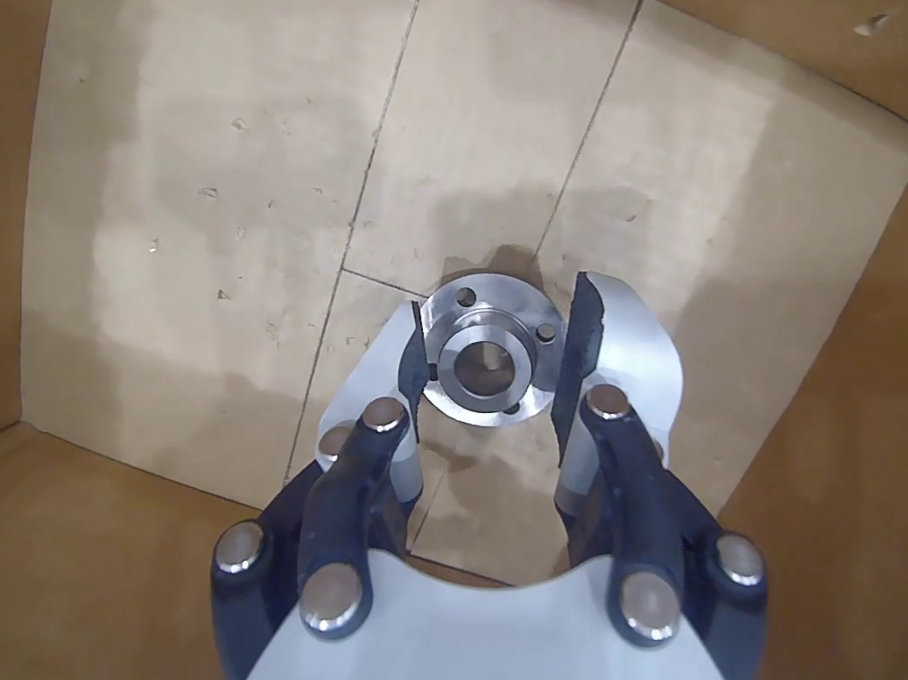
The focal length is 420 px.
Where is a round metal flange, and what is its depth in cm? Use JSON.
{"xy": [494, 332], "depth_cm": 12.6}
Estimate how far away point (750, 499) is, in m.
0.160
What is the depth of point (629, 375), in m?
0.088
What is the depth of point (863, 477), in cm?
11.9
